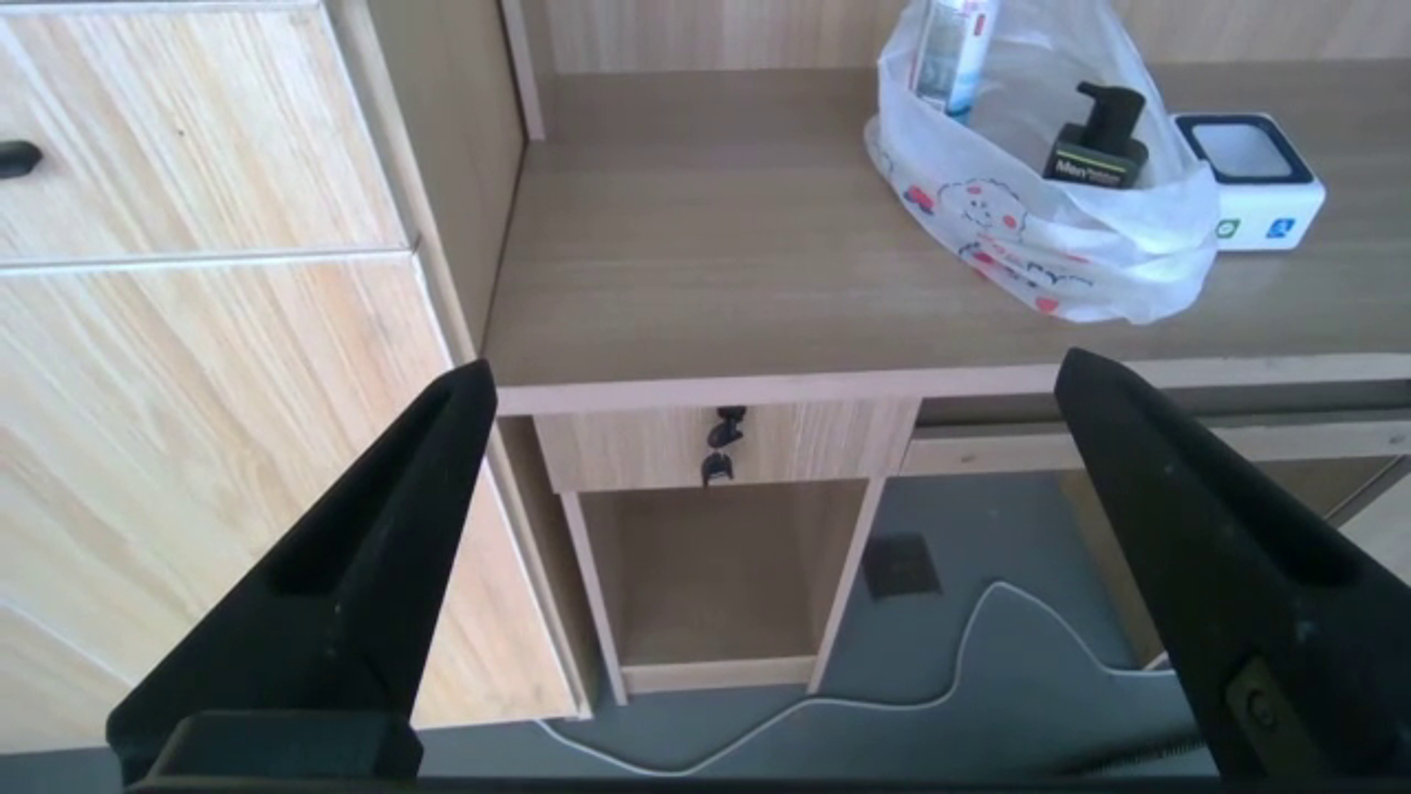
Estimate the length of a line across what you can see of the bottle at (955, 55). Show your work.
Physical size: about 5.1 cm
Edges: (918, 46), (982, 62)
Size in the image = sqrt((982 - 918)^2 + (62 - 46)^2) = 66 px
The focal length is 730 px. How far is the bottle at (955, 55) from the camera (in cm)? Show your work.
Depth = focal length * physical size / size in the image = 730 * 5.1 / 66 = 56.4 cm
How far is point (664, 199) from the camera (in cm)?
61.4
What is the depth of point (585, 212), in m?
0.601
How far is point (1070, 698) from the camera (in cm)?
102.2
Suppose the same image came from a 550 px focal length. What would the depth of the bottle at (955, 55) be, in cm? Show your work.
Depth = focal length * physical size / size in the image = 550 * 5.1 / 66 = 42.5 cm
